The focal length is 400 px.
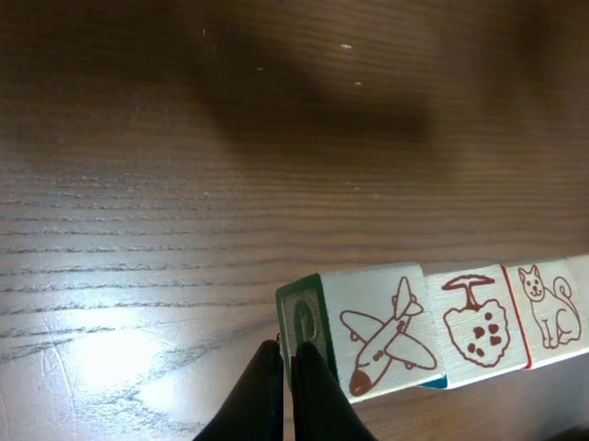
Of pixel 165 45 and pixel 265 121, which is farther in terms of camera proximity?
pixel 265 121

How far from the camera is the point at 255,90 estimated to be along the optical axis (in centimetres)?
17.0

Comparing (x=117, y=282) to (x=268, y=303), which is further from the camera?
(x=268, y=303)

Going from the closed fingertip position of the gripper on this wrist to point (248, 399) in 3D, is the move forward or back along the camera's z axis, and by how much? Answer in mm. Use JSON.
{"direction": "back", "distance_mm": 30}

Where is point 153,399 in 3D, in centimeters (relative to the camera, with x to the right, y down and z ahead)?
(-6.7, 8.5, 18.6)

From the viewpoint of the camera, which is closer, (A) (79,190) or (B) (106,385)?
(A) (79,190)

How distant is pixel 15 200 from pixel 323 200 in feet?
0.424

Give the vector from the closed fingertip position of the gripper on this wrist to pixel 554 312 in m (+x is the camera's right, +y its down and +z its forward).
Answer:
(0.085, -0.005, 0.032)

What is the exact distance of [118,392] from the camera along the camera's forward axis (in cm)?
17.8

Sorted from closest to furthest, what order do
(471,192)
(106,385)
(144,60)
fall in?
(144,60), (106,385), (471,192)

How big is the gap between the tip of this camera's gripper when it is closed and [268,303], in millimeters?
107

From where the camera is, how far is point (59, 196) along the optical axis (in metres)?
0.148

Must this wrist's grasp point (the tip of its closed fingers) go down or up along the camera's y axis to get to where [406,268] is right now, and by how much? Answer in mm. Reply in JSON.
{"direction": "up", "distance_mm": 21}

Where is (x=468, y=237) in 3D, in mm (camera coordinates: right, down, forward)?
(110, 11, 254)

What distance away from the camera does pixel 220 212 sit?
0.582ft

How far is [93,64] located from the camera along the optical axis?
0.466 feet

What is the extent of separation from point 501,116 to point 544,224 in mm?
98

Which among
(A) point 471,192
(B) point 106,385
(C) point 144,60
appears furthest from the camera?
(A) point 471,192

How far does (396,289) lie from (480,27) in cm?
18.2

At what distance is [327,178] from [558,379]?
0.319 meters

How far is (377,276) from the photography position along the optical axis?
0.101m

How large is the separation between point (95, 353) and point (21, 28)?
0.417ft

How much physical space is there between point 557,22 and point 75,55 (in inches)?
10.43

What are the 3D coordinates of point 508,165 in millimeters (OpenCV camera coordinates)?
(136, -35, 254)

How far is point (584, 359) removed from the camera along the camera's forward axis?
1.210ft

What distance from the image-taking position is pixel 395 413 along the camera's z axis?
267mm

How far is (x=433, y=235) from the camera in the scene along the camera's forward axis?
0.789ft
